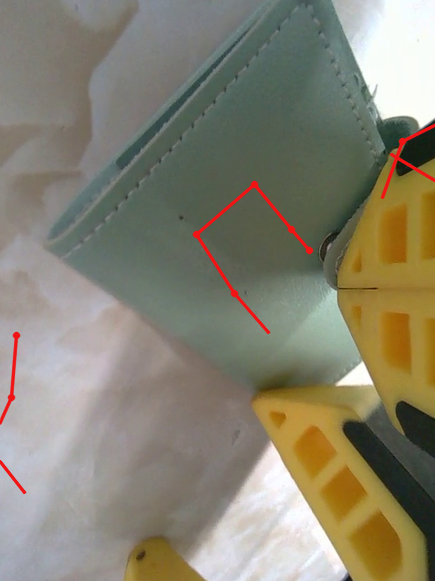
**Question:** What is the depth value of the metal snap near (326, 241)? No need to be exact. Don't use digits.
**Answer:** ninety-one millimetres

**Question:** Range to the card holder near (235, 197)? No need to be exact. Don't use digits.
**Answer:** eighty-one millimetres

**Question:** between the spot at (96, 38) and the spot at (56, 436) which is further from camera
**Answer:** the spot at (56, 436)

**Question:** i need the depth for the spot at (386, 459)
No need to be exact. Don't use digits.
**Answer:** seventy-seven millimetres

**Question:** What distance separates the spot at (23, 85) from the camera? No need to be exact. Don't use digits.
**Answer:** sixty-nine millimetres

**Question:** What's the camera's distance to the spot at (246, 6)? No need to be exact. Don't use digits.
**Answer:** seventy-seven millimetres

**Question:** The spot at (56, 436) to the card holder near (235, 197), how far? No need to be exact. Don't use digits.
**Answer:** eighty-eight millimetres

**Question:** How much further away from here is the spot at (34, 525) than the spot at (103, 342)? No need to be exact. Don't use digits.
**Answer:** twenty-one millimetres

